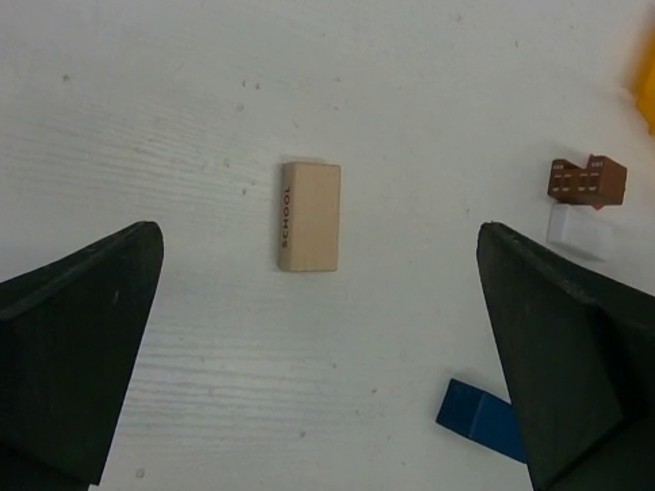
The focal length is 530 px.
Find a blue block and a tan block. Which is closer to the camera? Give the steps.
Blue block: at (481, 418), depth: about 32.3 cm
Tan block: at (310, 217), depth: about 28.7 cm
Depths: 28.7 < 32.3
Answer: tan block
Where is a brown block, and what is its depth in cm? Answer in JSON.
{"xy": [586, 180], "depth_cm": 38.2}
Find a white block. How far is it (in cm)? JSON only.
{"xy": [578, 231], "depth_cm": 40.5}
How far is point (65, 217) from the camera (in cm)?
23.8
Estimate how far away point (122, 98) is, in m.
0.26
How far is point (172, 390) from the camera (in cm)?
25.6
